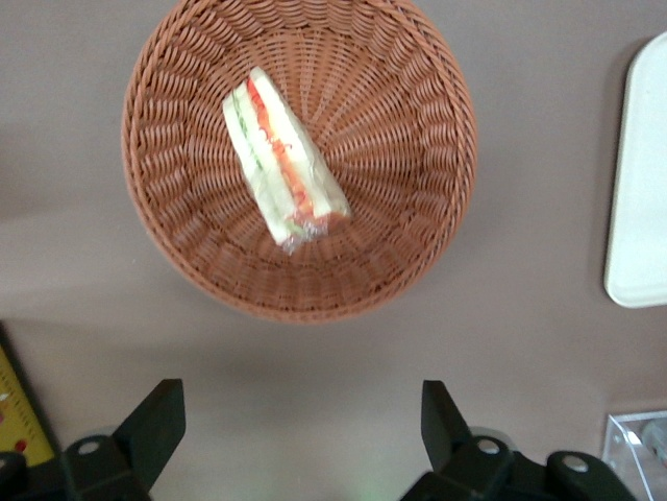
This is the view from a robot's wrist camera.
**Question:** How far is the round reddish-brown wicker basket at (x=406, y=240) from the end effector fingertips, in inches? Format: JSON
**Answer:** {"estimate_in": 9.6}

